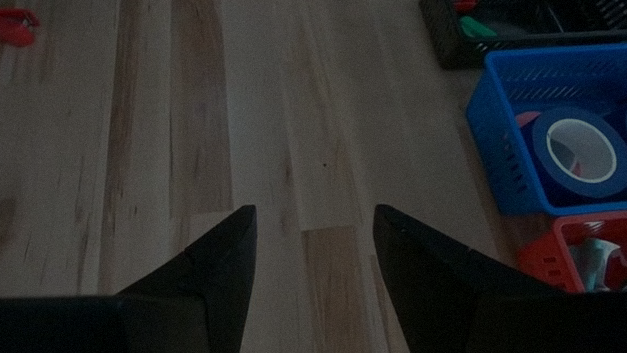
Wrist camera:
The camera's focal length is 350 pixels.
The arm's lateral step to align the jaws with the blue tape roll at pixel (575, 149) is 0.172 m to the right.
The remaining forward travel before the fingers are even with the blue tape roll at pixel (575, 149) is 0.113 m.
